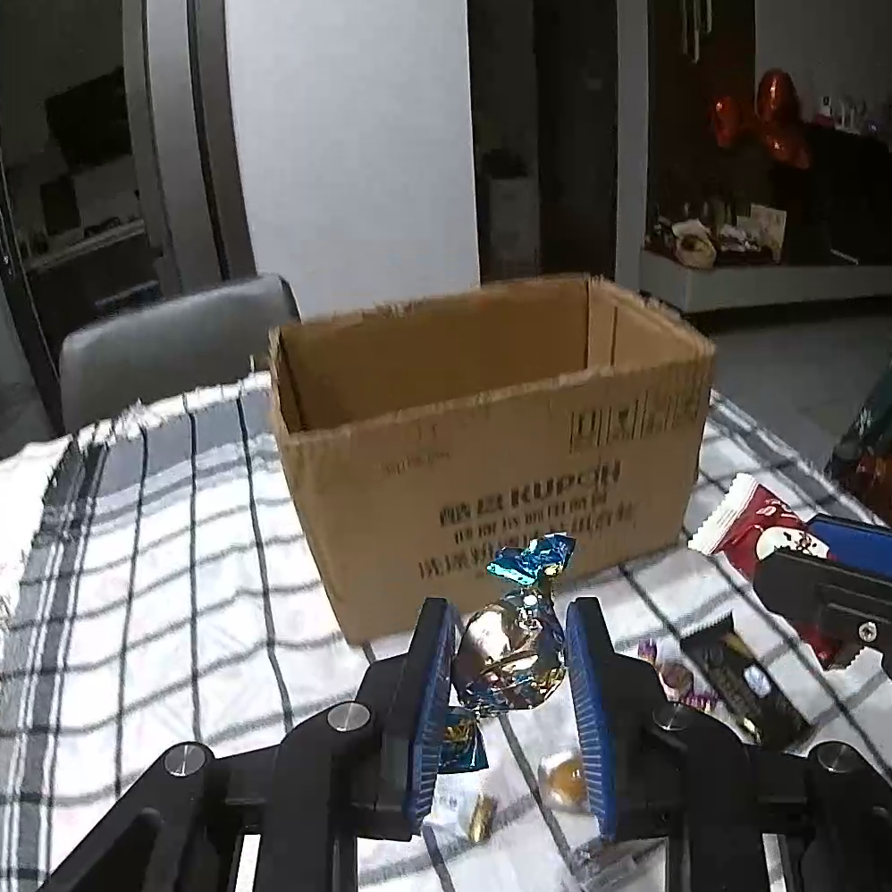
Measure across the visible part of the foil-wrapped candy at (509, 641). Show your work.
Real size ~ 3.8 cm
Edges: (504, 712), (517, 548)
Size in pixels = sqrt((517 - 504)**2 + (712 - 548)**2) = 165 px
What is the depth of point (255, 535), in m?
0.396
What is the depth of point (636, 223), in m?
2.442
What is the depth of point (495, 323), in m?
0.378
